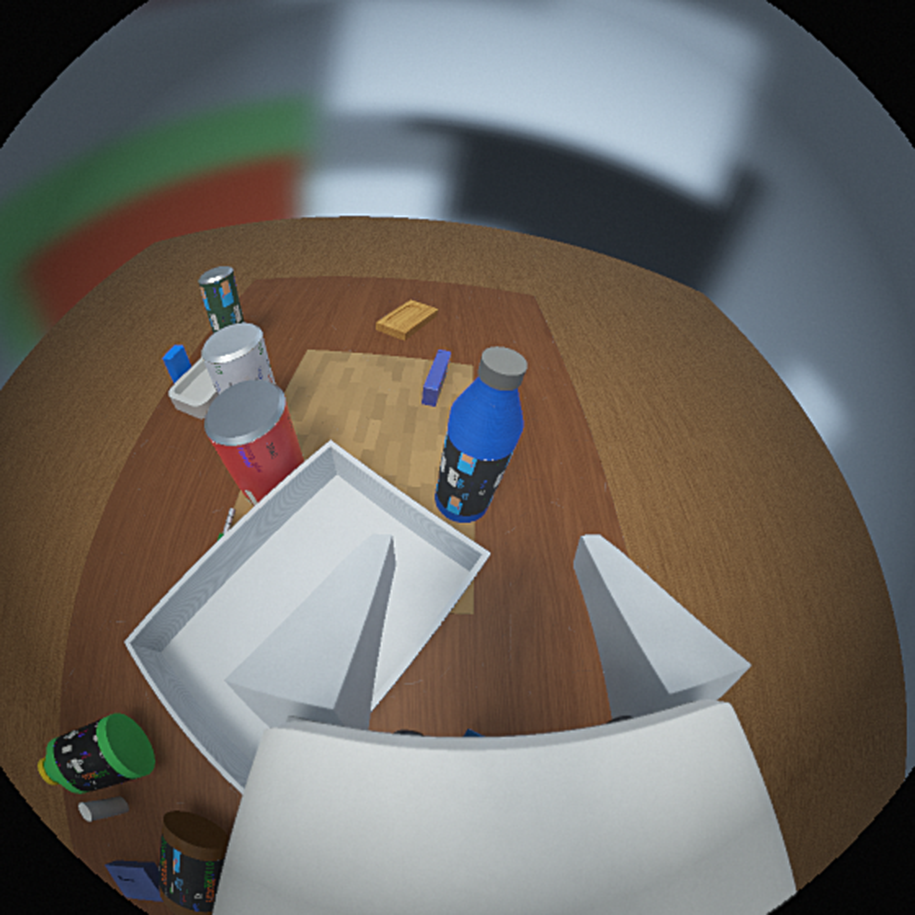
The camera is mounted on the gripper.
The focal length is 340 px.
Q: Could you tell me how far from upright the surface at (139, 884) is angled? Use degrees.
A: 88 deg
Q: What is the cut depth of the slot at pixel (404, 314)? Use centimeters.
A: 0.4 cm
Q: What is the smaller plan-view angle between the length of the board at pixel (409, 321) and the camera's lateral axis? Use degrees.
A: 63 deg
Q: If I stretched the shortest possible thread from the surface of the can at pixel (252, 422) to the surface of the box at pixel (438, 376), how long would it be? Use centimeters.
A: 15.9 cm
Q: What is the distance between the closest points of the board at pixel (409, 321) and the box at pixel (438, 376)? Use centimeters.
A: 7.8 cm
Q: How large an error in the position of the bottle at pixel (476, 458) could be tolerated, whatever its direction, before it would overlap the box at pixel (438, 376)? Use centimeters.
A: 10.2 cm
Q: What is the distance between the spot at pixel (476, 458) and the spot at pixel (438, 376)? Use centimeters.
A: 19.5 cm
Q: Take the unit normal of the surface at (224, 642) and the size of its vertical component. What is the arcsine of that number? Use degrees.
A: 90 deg
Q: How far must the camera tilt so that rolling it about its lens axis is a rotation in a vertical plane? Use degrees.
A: 52 deg
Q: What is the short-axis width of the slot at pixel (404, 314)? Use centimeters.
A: 2.8 cm
